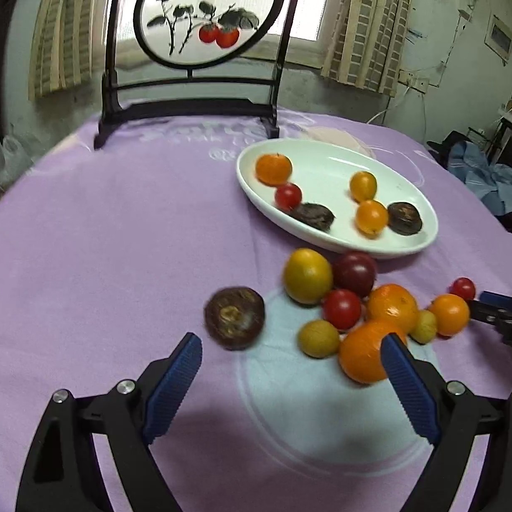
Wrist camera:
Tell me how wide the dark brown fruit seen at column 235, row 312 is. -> 3.9 centimeters
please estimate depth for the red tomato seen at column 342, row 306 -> 17.5 centimeters
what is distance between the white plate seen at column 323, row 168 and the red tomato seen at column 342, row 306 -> 25.2 centimeters
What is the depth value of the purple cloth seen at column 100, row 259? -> 18.1 centimeters
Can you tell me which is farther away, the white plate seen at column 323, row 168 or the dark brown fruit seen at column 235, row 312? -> the white plate
